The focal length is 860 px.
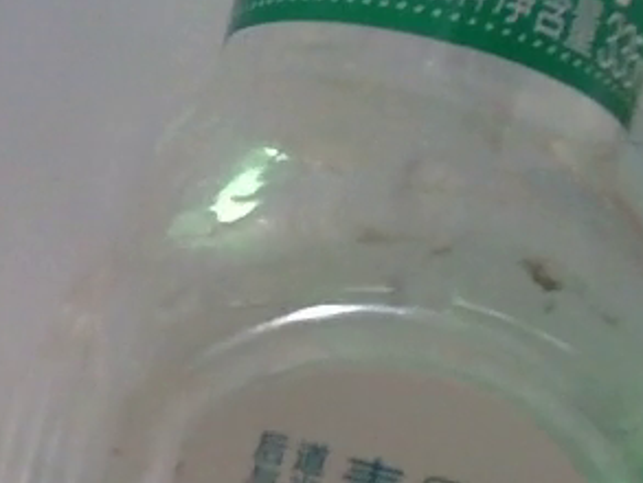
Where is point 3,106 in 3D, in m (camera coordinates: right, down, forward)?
(-0.038, -0.016, 0.101)

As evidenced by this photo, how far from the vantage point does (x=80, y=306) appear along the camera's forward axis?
0.342 feet

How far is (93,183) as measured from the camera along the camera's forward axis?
10.6 centimetres

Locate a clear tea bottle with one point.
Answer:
[352, 475]

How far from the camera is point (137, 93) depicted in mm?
107

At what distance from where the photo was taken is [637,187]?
137mm

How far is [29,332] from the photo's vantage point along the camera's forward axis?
4.08 inches

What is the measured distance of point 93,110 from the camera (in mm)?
105

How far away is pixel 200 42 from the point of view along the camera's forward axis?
0.362 ft

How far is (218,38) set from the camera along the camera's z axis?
0.111 metres

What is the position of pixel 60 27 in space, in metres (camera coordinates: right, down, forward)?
(-0.032, -0.026, 0.103)
